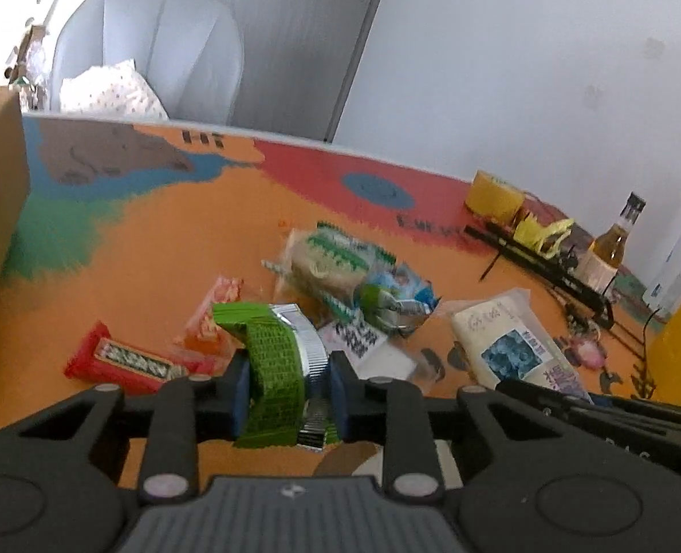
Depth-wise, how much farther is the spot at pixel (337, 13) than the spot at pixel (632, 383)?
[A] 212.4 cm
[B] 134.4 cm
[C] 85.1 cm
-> [B]
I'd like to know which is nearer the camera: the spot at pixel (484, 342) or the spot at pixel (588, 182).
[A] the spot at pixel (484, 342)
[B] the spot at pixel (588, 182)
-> [A]
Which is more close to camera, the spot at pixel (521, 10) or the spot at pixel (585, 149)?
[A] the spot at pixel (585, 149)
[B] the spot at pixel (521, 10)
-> [A]
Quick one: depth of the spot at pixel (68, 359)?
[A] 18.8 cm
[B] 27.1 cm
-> [A]
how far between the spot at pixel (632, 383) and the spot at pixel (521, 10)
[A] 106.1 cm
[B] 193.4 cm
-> [A]
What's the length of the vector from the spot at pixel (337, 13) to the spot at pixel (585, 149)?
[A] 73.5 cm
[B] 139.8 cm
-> [B]
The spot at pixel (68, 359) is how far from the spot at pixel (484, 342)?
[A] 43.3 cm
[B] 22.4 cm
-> [B]
